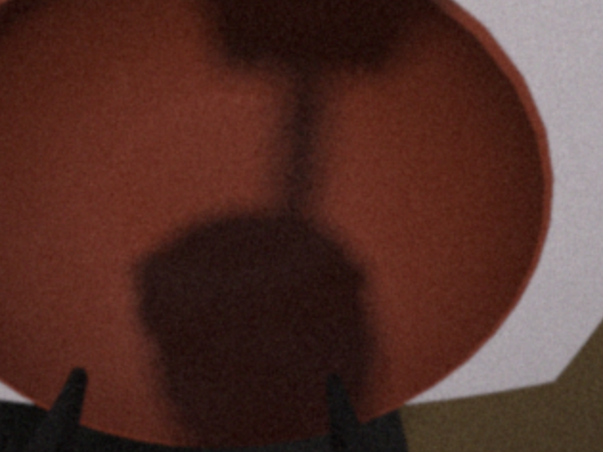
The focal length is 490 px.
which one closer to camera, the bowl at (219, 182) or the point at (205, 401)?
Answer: the bowl at (219, 182)
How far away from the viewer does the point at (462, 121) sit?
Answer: approx. 134 millimeters
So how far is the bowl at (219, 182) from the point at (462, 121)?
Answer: approx. 84 millimeters
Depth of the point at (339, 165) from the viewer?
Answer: approx. 170 millimeters
